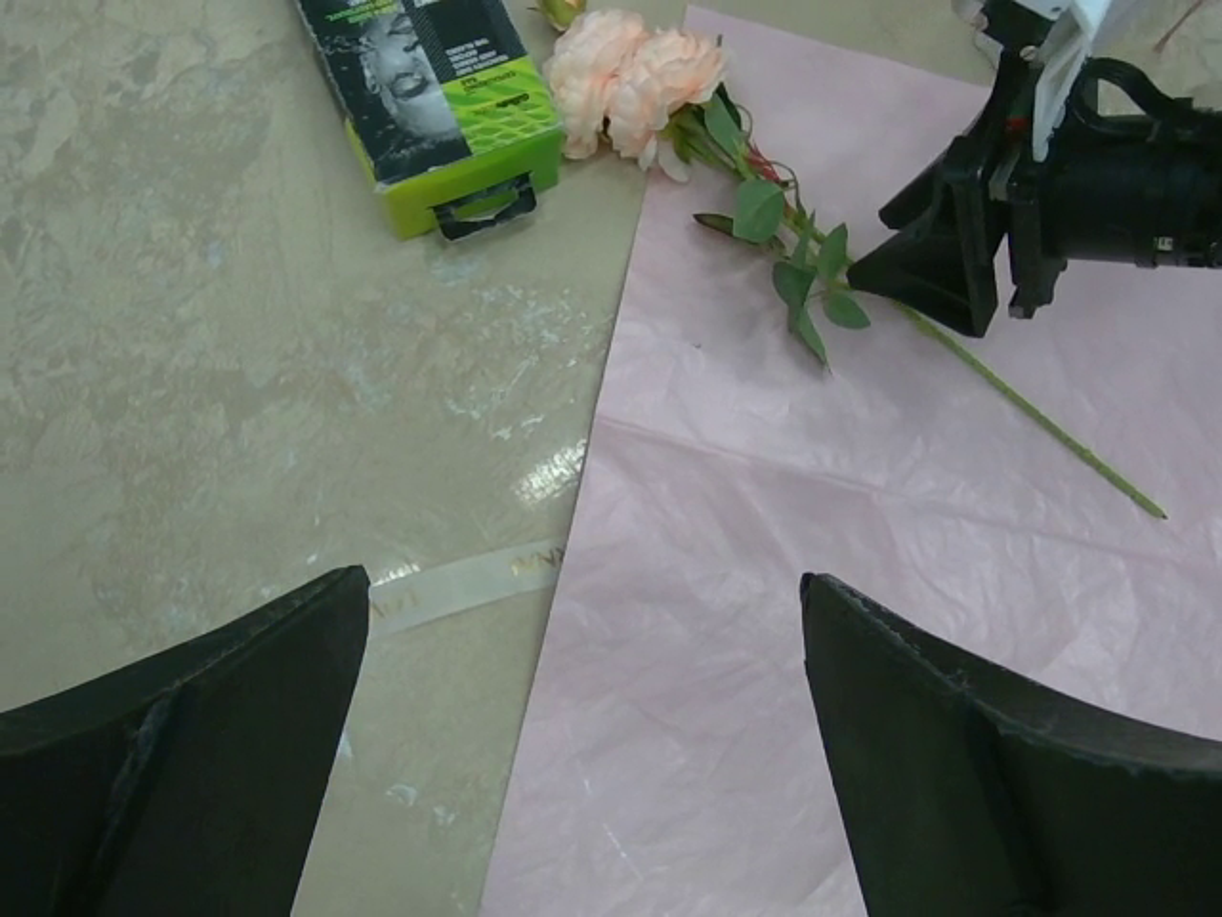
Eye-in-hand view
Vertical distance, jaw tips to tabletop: 0.242 metres
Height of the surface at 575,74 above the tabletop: 0.042 metres
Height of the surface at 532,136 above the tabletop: 0.052 metres
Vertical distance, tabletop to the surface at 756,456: 0.000 metres
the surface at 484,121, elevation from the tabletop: 0.053 metres
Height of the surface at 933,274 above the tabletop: 0.079 metres
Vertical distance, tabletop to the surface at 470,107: 0.052 metres
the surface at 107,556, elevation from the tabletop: 0.000 metres
